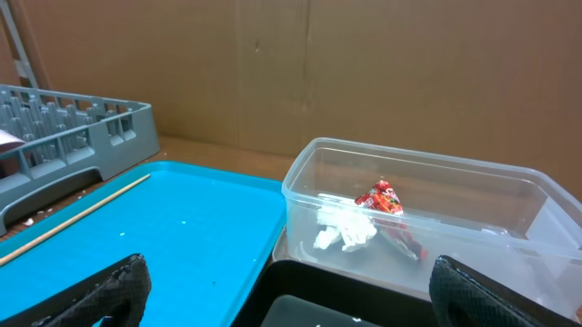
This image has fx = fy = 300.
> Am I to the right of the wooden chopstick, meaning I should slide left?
yes
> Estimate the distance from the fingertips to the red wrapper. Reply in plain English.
From the fingertips, the distance to the red wrapper comes to 351mm.
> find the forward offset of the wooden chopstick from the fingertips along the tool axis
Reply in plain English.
To be level with the wooden chopstick, the gripper must still advance 256mm.
